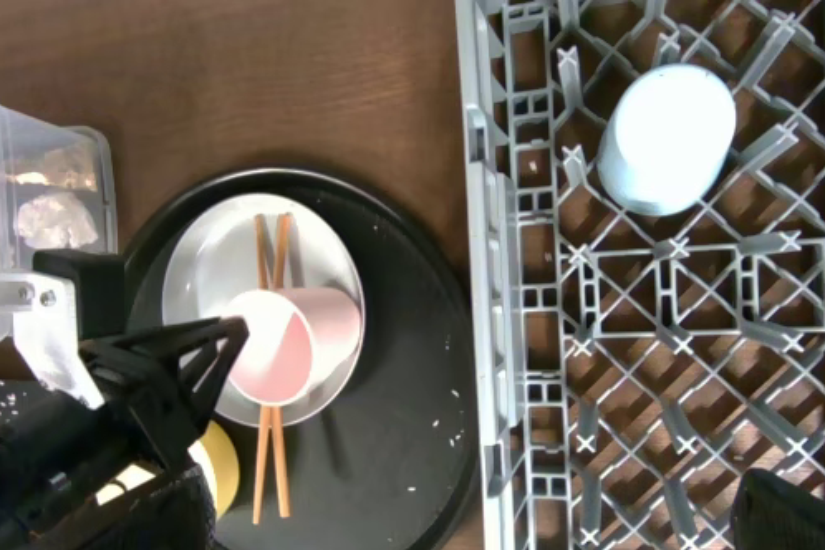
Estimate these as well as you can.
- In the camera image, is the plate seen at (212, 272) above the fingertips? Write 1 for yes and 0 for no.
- 1.
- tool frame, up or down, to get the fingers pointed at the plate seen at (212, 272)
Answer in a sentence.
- You'd move down.
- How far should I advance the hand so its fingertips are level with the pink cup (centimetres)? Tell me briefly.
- Estimated 24.6 centimetres.
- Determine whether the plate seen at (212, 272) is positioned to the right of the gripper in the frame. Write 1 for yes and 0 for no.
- 0
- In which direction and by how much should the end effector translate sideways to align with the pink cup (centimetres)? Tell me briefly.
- Should be 10.7 centimetres left.
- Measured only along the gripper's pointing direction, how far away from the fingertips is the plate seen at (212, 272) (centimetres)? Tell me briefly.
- 35.3 centimetres ahead.
